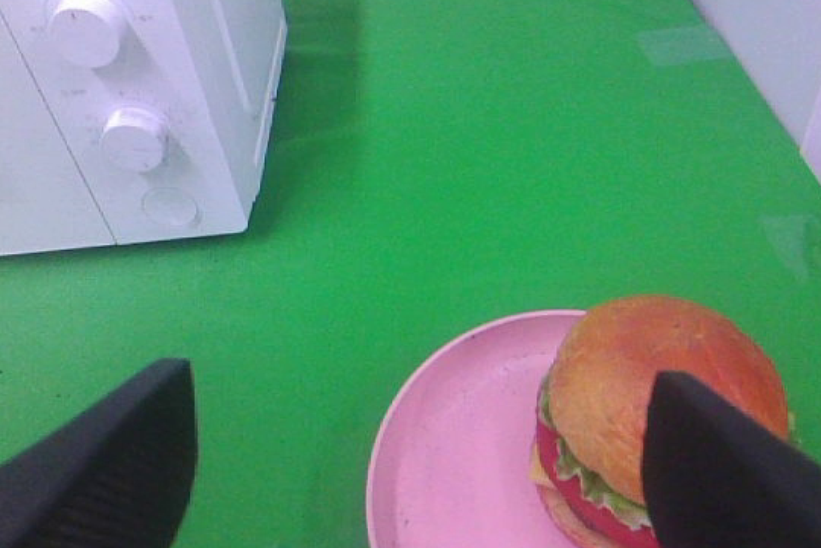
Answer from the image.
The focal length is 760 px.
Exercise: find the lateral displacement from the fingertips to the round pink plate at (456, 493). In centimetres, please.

right by 2.1

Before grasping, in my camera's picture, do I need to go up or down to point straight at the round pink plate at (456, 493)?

down

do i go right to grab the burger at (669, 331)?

yes

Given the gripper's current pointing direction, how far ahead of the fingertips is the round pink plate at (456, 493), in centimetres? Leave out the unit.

21.8

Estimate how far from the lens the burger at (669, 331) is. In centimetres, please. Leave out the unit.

33.1

